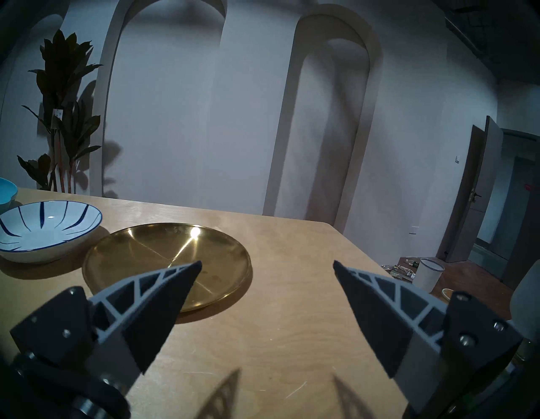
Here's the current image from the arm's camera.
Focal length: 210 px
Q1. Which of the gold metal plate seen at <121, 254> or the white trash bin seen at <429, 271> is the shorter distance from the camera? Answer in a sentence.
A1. It's the gold metal plate.

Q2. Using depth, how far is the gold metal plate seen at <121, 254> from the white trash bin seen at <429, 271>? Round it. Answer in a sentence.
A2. It comes to 223 centimeters.

